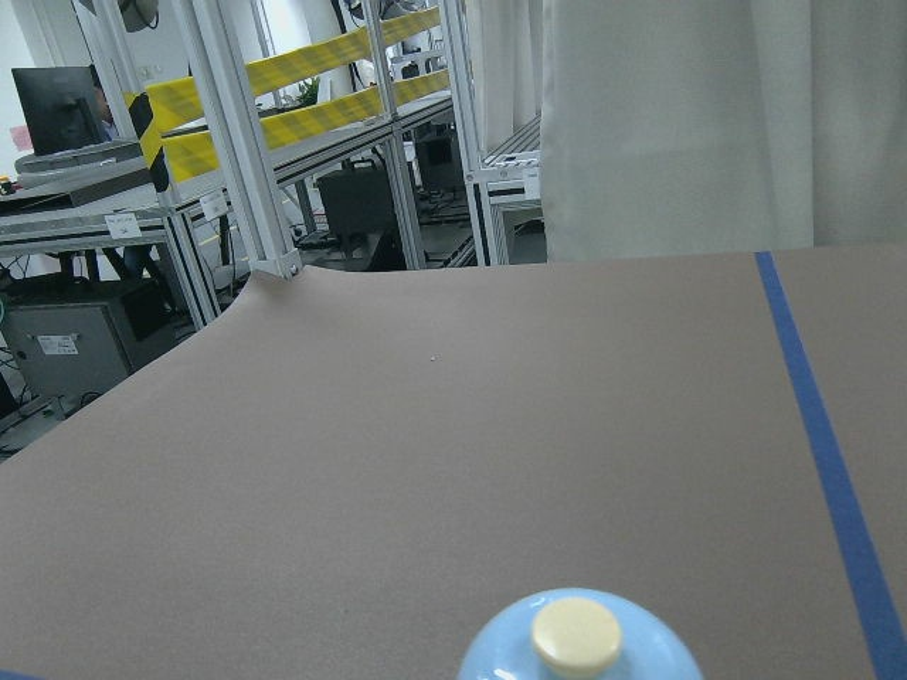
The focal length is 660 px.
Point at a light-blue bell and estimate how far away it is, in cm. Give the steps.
Pixel: (574, 633)
Edges: (479, 633), (673, 633)
Span in the image = 673 − 479 = 194 px
Real span ≈ 4.8 cm
Distance = focal length × real span ÷ span in the image = 660 × 4.8 ÷ 194 = 16.3 cm
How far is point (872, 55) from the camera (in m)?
0.887
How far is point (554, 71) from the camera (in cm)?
100.7
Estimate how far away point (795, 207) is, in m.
0.939
